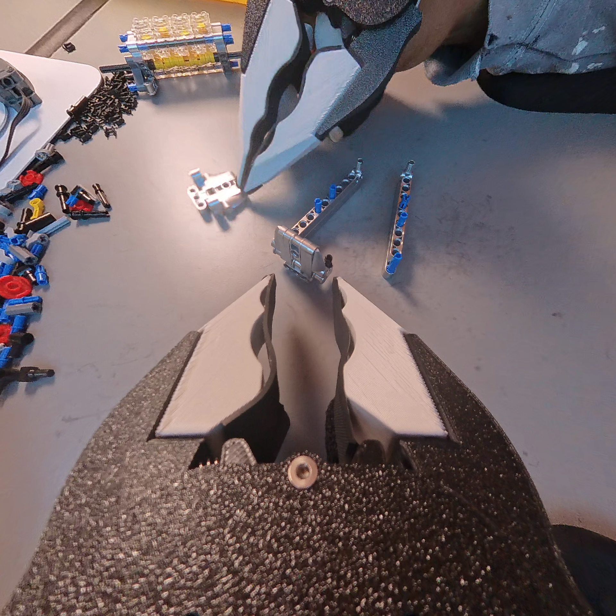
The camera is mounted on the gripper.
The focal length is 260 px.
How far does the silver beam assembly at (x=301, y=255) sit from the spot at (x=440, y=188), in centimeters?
The real-world distance between the spot at (x=440, y=188) and the silver beam assembly at (x=301, y=255) is approximately 13.9cm.

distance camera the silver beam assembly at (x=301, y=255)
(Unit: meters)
From where the picture was taken, the silver beam assembly at (x=301, y=255) is about 0.150m away.

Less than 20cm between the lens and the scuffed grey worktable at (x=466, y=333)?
Yes

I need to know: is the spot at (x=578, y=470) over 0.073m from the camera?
Yes

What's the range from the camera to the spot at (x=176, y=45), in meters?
The spot at (x=176, y=45) sits 0.225m from the camera.

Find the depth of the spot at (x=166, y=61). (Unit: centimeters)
The spot at (x=166, y=61) appears at a camera distance of 23.5cm.

